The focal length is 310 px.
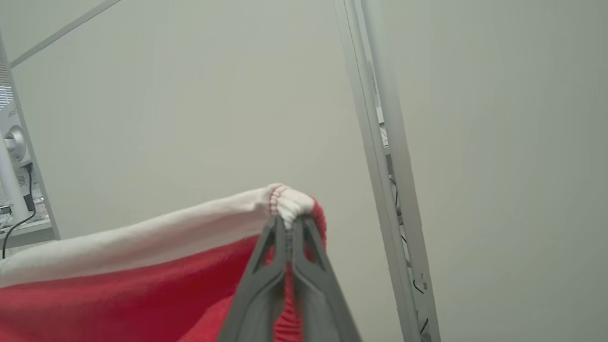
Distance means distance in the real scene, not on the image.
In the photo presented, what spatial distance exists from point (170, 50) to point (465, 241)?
2.423ft

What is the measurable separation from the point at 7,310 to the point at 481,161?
2.067ft

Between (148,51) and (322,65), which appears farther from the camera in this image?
(148,51)

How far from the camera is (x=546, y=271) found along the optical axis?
0.55 metres

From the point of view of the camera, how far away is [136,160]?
0.80 meters

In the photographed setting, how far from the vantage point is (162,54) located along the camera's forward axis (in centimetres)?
72.3

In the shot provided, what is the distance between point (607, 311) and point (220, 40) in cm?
86.4

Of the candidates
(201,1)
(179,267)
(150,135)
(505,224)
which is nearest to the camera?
(179,267)

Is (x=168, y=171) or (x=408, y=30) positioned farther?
(x=168, y=171)

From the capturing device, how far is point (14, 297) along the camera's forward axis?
183mm

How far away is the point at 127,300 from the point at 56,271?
5.3 cm

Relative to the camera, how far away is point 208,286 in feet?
0.48

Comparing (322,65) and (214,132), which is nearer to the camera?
(322,65)

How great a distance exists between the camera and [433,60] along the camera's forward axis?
1.847 feet

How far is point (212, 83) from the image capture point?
27.50 inches

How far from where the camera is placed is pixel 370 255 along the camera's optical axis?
647 millimetres

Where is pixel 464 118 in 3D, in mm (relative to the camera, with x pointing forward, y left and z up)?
(561, -276, 91)

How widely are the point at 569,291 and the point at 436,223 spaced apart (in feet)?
0.76

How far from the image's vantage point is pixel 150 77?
2.437 feet

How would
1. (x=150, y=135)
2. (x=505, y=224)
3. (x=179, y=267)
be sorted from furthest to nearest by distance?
1. (x=150, y=135)
2. (x=505, y=224)
3. (x=179, y=267)

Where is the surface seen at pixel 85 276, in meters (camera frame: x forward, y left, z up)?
(0.167, 0.122, -0.059)

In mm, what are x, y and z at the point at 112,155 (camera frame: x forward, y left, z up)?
(816, 515, 40)

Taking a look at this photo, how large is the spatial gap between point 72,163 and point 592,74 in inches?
46.33
